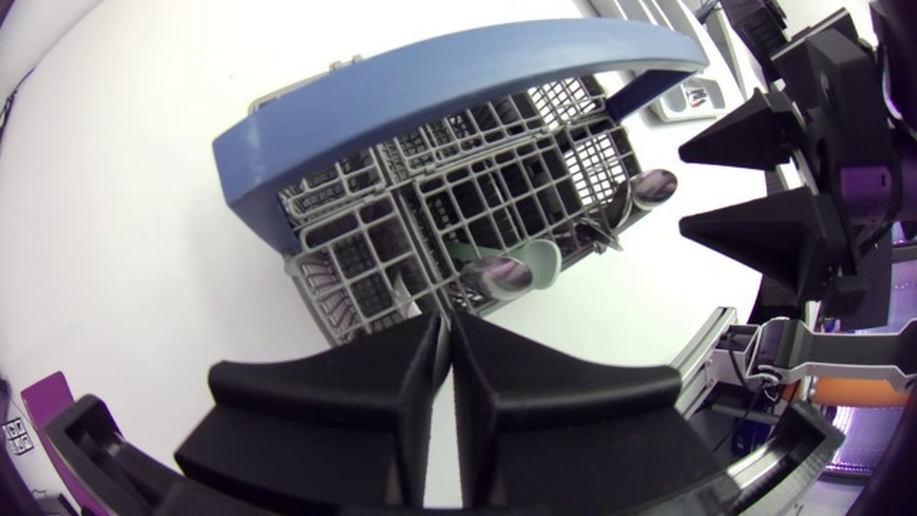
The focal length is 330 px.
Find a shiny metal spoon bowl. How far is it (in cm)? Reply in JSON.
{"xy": [495, 274], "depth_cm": 13.4}
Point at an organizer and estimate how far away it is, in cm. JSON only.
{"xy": [489, 177], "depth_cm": 16.3}
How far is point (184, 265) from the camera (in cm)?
21.8
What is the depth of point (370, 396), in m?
0.038
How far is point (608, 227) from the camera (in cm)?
16.7
